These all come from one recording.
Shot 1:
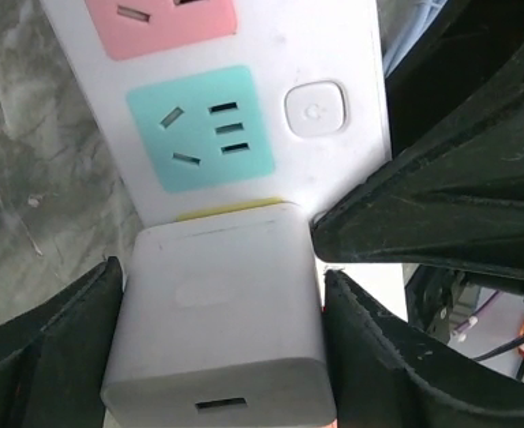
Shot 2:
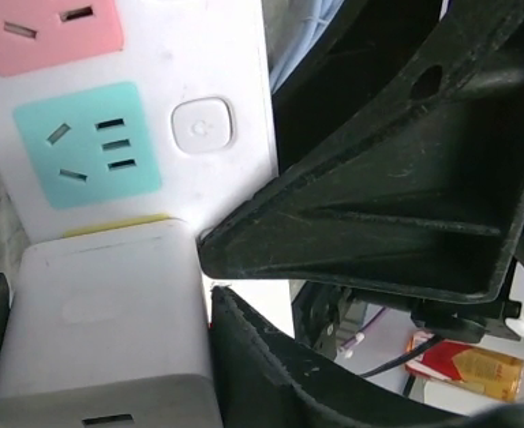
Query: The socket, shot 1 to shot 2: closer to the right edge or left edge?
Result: left edge
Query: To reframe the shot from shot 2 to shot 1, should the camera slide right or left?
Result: left
